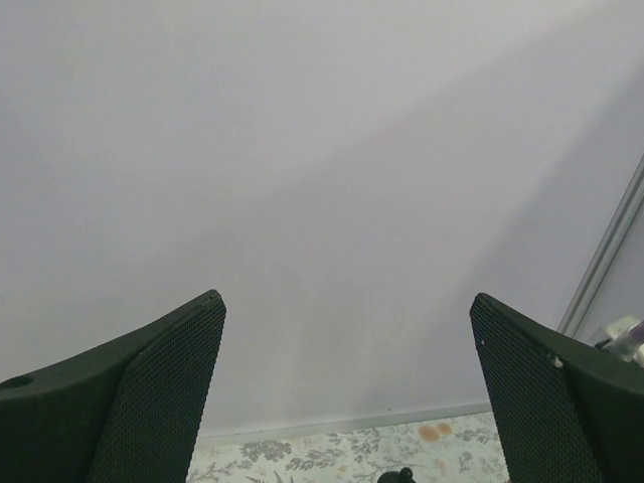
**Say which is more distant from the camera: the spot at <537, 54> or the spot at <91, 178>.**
The spot at <537, 54>

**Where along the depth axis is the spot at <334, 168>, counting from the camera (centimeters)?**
Roughly 57.5 cm

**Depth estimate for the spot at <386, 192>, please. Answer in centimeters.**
Roughly 61.3 cm

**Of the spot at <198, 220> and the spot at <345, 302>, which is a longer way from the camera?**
The spot at <345, 302>

